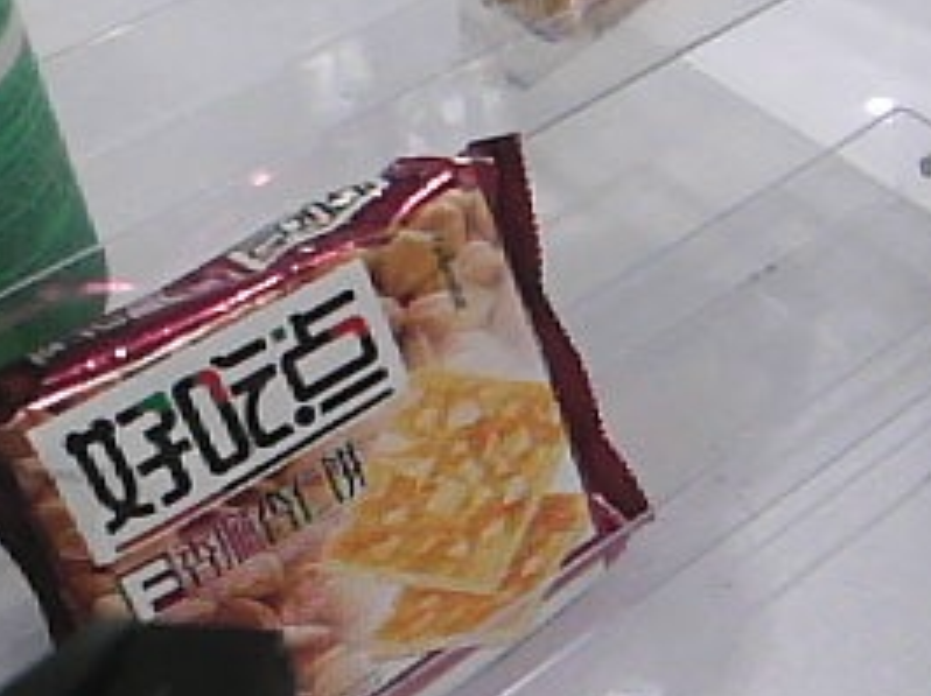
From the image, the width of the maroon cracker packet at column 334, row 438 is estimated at 5 inches.
